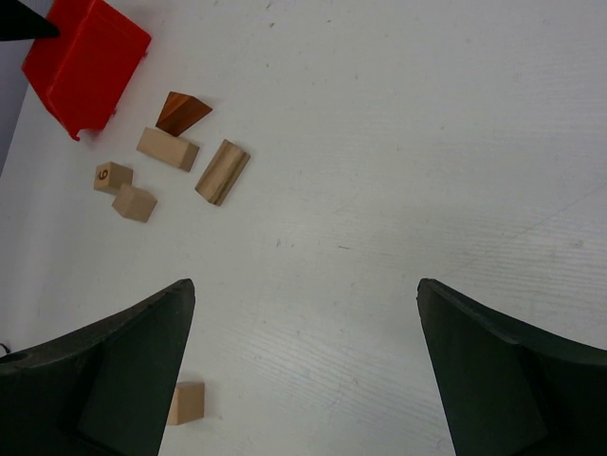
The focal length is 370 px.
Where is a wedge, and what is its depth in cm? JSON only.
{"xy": [182, 111], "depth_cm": 39.6}
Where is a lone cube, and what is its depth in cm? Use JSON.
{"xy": [187, 403], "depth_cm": 31.4}
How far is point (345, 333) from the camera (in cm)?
27.6
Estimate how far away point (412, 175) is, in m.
0.276
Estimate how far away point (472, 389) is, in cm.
10.0
